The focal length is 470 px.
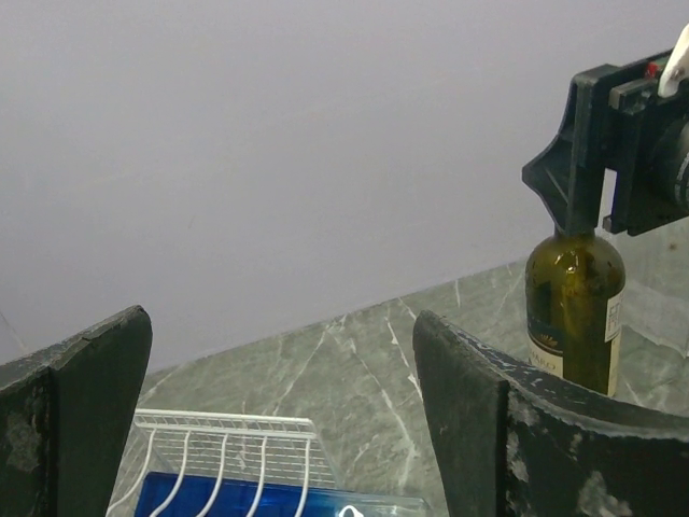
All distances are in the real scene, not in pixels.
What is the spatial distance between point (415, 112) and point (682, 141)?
0.394m

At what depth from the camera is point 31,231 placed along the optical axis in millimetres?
585

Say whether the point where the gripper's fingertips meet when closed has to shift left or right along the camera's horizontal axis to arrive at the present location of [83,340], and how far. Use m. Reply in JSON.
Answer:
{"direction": "left", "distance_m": 0.039}

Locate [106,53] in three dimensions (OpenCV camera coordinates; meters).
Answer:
(-0.276, -0.238, 0.511)

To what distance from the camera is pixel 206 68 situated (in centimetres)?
53.9

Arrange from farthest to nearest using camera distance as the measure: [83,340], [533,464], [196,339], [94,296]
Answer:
1. [196,339]
2. [94,296]
3. [83,340]
4. [533,464]

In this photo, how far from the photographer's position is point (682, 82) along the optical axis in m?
0.242

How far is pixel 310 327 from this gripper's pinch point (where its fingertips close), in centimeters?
57.6

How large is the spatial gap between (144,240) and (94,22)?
0.272 meters

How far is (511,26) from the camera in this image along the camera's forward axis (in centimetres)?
58.5

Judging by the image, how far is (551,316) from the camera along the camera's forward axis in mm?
408

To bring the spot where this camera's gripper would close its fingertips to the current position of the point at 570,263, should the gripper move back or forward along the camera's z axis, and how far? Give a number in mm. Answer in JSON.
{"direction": "forward", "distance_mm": 238}

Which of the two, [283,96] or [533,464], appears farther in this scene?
[283,96]

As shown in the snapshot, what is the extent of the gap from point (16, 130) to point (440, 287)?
61.5cm

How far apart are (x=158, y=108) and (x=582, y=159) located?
1.538ft

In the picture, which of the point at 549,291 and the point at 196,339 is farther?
the point at 196,339

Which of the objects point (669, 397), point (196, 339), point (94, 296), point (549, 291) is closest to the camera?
point (549, 291)

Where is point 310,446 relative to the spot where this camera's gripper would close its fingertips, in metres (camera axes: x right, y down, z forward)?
(-0.009, 0.142, 0.247)

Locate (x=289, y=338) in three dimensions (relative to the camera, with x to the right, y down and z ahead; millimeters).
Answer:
(-86, 123, 708)

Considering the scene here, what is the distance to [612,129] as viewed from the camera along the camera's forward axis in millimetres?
267

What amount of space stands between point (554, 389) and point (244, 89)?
0.548 metres

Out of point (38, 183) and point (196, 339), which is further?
point (196, 339)

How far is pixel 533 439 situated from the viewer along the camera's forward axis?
0.078 m

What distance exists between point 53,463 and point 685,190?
0.287m

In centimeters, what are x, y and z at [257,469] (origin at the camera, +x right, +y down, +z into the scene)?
(-7.6, 18.5, 39.9)

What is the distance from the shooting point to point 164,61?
1.730 ft

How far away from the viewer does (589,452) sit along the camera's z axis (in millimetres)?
63
